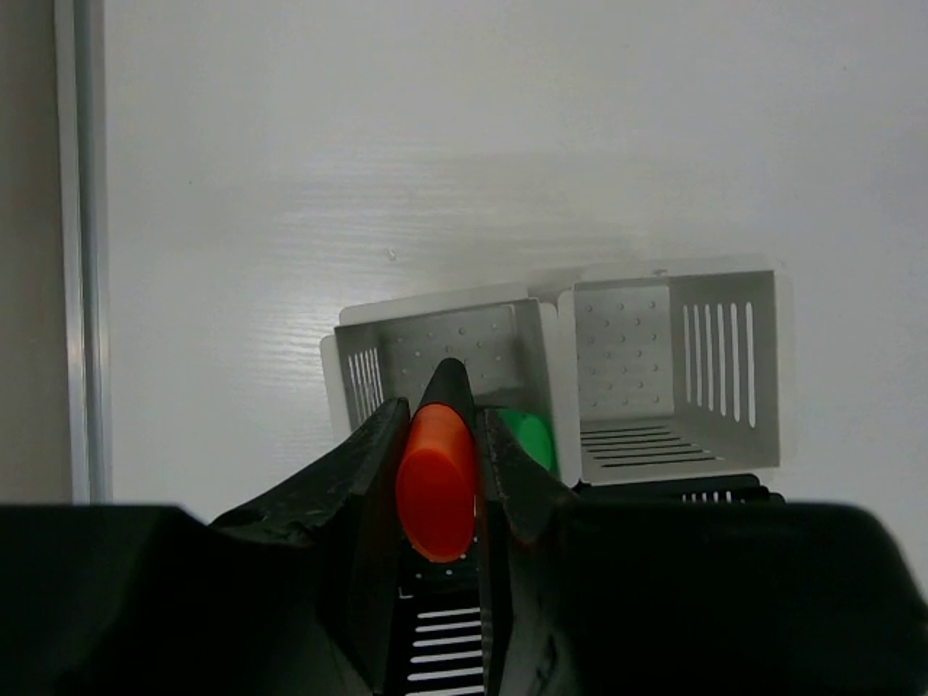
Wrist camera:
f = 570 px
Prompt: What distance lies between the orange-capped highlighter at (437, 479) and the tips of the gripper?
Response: 35 mm

